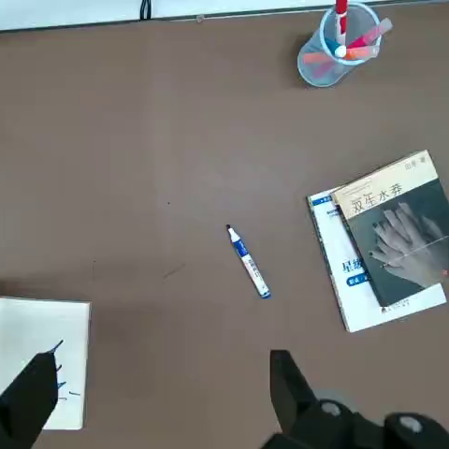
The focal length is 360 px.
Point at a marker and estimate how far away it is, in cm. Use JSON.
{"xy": [248, 262], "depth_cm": 59.6}
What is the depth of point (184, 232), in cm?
60.4
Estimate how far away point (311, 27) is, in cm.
60.9
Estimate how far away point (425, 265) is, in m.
0.590
